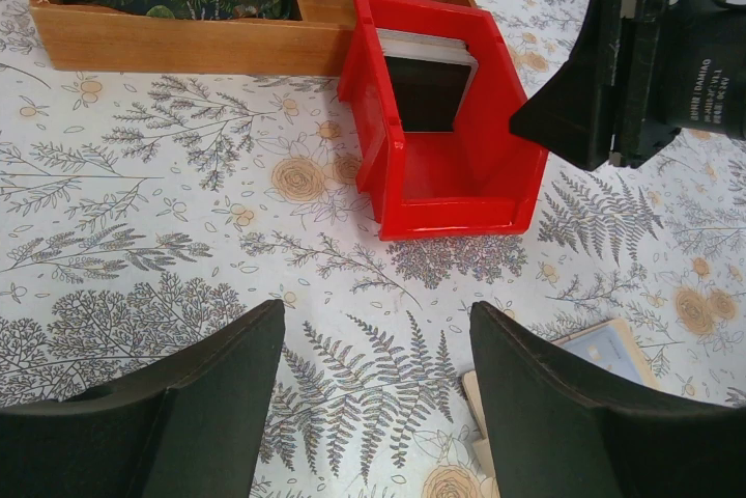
How far do I shift left or right to line up with the red bin at <451, 184>?

Right: 5.7 centimeters.

Report the distance the red bin at <451, 184> lies ahead of the fingertips along the gripper's heading.

~20.3 centimeters.

